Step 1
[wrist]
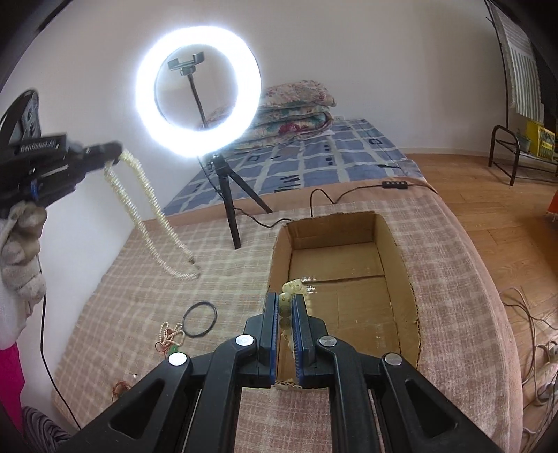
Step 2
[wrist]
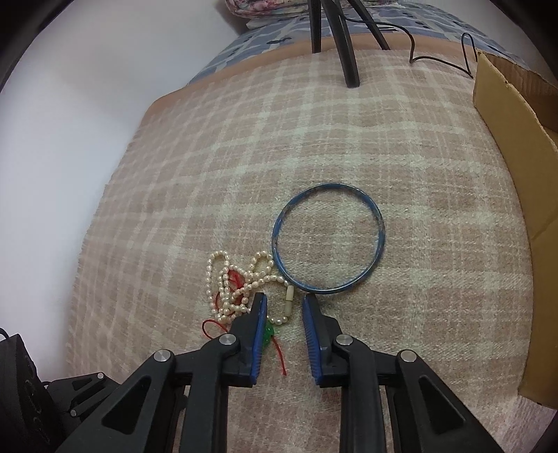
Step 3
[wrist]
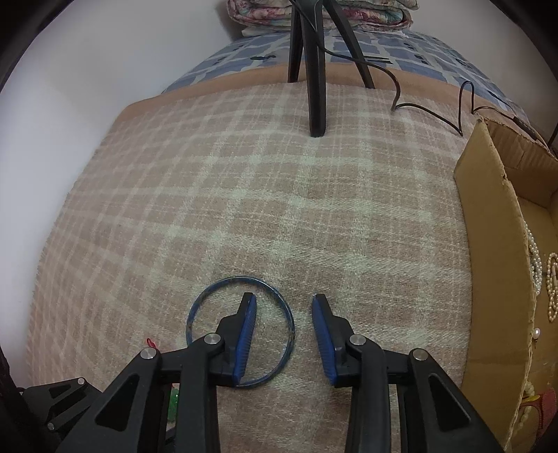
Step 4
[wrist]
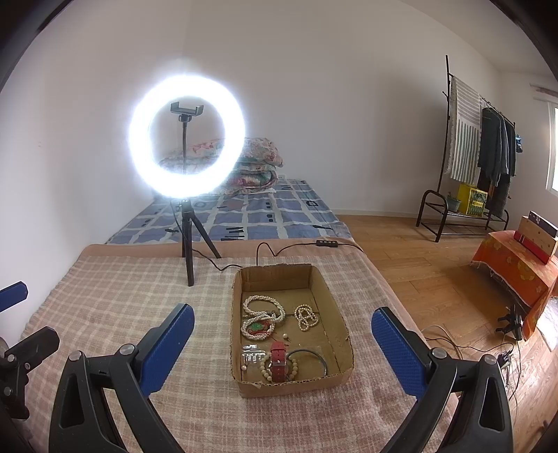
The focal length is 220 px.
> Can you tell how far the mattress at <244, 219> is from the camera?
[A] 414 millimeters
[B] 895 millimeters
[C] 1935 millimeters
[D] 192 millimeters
[B] 895 millimeters
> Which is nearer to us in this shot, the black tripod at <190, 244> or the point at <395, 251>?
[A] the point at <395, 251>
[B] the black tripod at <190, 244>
[B] the black tripod at <190, 244>
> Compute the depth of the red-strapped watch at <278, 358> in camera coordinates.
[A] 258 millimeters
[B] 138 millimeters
[A] 258 millimeters
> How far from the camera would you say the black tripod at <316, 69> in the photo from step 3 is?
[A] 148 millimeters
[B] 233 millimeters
[A] 148 millimeters
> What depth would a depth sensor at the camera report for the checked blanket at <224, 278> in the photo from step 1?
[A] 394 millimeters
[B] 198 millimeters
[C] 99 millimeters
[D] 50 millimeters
[A] 394 millimeters
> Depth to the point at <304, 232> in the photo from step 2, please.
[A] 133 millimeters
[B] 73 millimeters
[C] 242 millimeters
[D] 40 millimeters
[A] 133 millimeters
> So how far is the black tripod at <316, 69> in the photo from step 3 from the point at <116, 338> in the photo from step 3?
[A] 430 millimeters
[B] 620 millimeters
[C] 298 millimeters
[C] 298 millimeters
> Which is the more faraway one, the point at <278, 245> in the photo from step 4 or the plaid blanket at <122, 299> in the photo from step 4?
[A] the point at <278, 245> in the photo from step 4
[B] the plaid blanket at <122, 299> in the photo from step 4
[A] the point at <278, 245> in the photo from step 4
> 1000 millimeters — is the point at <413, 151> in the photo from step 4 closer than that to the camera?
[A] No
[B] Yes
[A] No
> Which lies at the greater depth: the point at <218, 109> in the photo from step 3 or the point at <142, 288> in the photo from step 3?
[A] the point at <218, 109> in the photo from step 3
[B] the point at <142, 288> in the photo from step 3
[A] the point at <218, 109> in the photo from step 3
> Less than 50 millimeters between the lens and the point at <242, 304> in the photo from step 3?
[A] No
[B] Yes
[A] No
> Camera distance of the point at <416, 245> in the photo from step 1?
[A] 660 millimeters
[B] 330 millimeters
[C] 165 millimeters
[B] 330 millimeters
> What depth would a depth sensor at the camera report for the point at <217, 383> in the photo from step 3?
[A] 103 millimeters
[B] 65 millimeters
[B] 65 millimeters
